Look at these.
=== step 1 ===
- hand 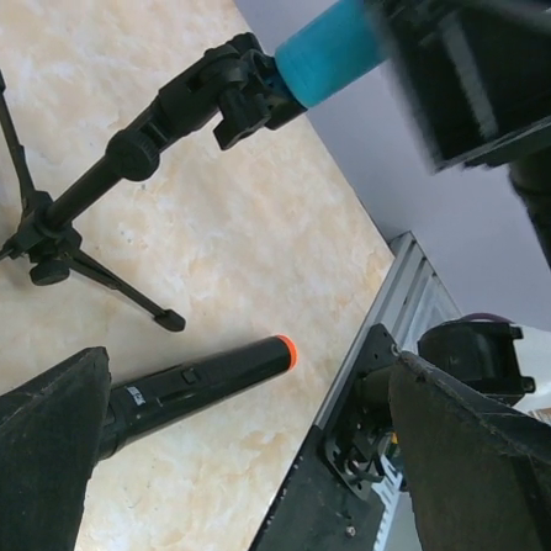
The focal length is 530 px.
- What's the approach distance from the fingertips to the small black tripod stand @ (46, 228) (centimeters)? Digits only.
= 13.7
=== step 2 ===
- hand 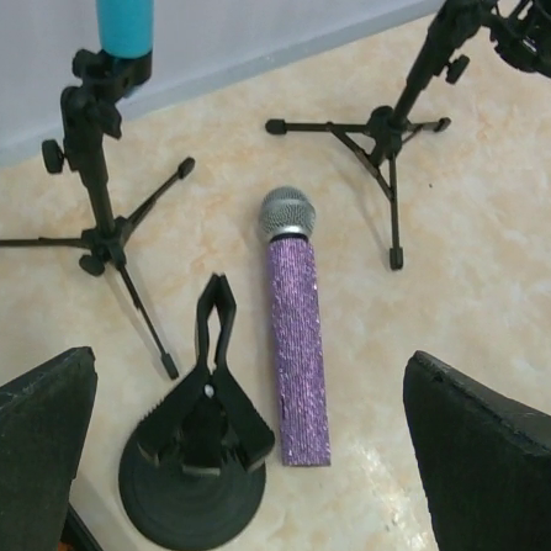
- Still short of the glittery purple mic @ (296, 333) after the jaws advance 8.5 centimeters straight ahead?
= yep
